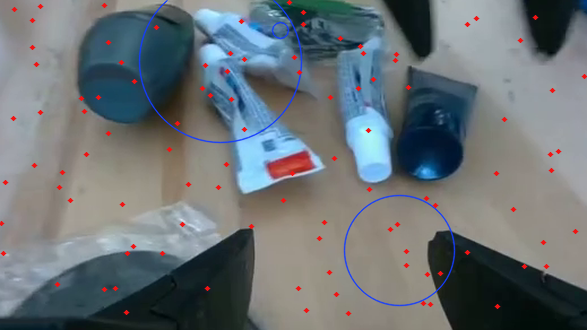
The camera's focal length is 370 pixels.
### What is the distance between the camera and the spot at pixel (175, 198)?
about 15.6 cm

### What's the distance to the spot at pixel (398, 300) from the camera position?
about 13.2 cm

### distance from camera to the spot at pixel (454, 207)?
about 16.4 cm

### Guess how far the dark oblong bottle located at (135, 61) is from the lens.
about 15.9 cm

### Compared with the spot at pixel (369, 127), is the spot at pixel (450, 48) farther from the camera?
yes

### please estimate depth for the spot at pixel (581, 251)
about 15.2 cm

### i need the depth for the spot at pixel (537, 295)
about 6.3 cm

